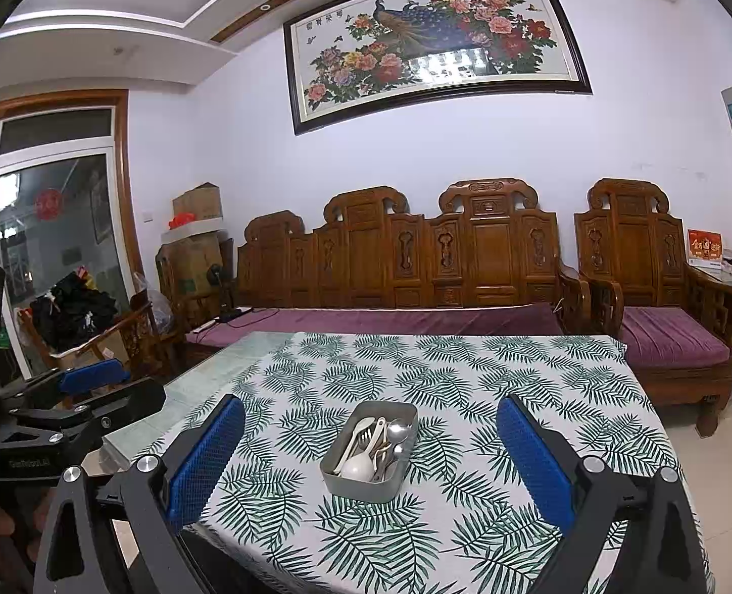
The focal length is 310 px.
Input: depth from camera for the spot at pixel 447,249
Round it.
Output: About 1.6m.
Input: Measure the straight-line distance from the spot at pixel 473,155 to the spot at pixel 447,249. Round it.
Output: Approximately 0.5m.
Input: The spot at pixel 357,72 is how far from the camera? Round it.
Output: Around 1.6m.
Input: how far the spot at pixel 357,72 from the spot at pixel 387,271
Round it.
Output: roughly 1.3m
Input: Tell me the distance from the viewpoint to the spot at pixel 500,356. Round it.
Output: The spot at pixel 500,356 sits about 0.8m away.
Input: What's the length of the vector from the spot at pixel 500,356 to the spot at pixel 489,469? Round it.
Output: ~0.4m
